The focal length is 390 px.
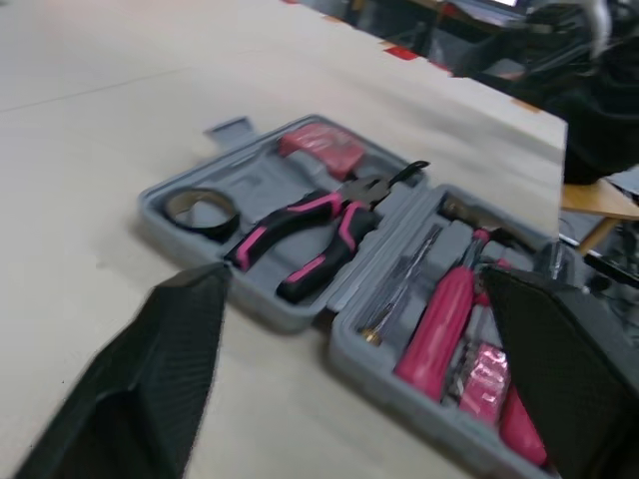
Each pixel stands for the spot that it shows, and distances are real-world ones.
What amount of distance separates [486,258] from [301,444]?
0.176 meters

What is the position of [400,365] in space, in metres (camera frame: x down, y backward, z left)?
(0.058, -0.181, -0.036)

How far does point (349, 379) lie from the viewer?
18.2 centimetres

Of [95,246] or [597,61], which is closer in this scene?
[95,246]

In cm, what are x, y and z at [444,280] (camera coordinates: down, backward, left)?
(2.4, -23.5, -7.3)

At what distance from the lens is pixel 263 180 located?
0.884 feet

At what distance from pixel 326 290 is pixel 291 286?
21 mm

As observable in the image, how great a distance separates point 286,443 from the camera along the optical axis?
0.508ft

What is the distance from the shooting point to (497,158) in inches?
17.11

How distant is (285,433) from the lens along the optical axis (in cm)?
15.7

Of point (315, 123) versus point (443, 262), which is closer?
point (443, 262)

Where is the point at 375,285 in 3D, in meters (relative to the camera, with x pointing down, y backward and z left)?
(0.025, -0.212, -0.029)

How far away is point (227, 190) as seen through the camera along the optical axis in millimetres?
251

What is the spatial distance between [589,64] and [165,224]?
1.135ft

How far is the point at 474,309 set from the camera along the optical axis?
0.747ft

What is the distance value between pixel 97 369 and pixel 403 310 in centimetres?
17.3

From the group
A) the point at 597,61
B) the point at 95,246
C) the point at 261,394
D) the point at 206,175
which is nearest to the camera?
the point at 261,394

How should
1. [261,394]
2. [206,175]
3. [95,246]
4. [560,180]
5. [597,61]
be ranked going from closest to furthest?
[261,394]
[95,246]
[206,175]
[597,61]
[560,180]

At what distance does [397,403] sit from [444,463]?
1.17 inches

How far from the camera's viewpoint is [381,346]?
19.1cm

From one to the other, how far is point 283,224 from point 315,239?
2.1 centimetres

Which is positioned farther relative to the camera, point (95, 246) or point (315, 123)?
point (315, 123)

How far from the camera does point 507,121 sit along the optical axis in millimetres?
544
